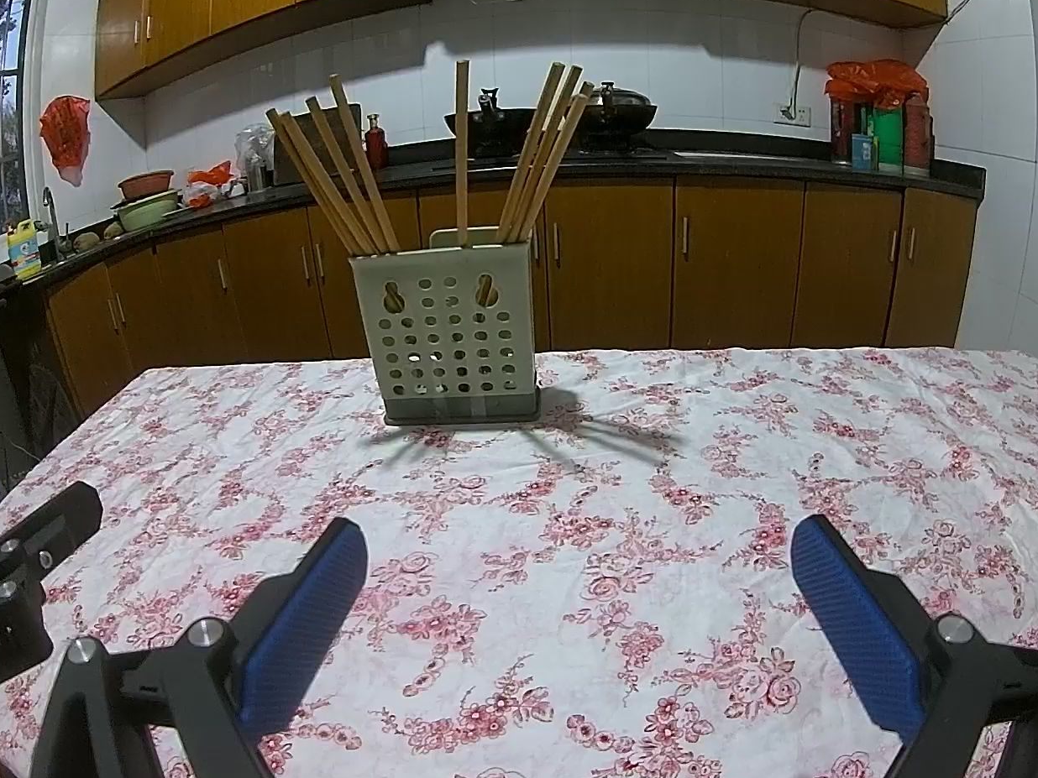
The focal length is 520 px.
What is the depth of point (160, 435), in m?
0.388
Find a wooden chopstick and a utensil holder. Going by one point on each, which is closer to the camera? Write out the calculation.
Wooden chopstick: at (366, 168), depth: about 30.7 cm
Utensil holder: at (446, 312), depth: about 37.0 cm
Compare the depths: 30.7 < 37.0
Closer to the camera: wooden chopstick
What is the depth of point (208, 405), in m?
0.442
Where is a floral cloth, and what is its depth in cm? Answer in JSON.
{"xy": [581, 698], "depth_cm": 19.9}
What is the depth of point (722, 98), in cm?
180.1
